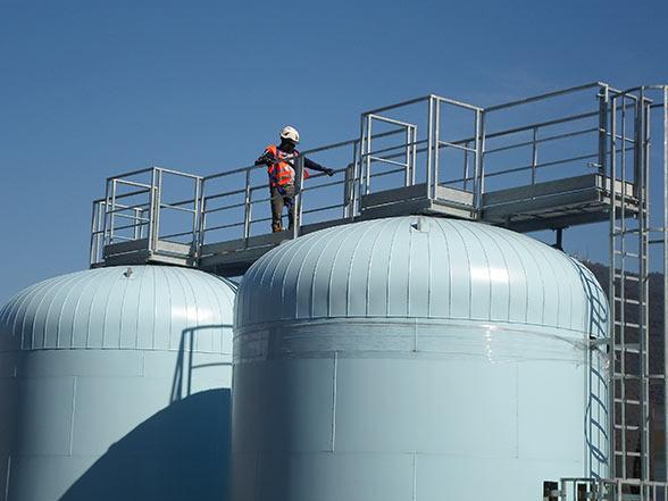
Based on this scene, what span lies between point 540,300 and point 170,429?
410 inches

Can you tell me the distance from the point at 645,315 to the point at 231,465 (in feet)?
25.3

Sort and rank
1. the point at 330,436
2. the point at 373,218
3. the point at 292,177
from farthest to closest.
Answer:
1. the point at 292,177
2. the point at 373,218
3. the point at 330,436

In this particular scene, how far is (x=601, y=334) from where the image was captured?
21.7 m

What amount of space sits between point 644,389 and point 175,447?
36.9 ft

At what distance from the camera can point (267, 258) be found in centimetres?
2274

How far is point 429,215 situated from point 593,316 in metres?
3.61

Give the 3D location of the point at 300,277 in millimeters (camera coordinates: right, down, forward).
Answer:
(-560, 456, 21117)

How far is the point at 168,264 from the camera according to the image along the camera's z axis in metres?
31.1

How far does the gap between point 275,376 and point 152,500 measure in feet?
24.4

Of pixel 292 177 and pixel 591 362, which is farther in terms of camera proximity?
pixel 292 177

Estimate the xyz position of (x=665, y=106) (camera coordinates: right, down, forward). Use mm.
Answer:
(5687, -2477, 21633)

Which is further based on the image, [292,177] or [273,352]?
[292,177]

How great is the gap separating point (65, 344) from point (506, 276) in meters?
11.4

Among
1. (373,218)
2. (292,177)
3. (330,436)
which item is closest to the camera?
(330,436)

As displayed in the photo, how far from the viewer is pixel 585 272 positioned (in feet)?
71.7

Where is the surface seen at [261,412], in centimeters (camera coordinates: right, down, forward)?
(-122, 276, 2145)

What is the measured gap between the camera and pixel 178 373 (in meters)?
27.9

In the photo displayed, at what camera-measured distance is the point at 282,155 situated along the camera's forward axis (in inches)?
1116

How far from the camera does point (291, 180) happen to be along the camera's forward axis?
2816cm

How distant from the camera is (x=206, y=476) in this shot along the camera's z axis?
27785mm

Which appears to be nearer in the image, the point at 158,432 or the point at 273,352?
the point at 273,352

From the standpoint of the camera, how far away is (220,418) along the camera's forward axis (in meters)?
28.1
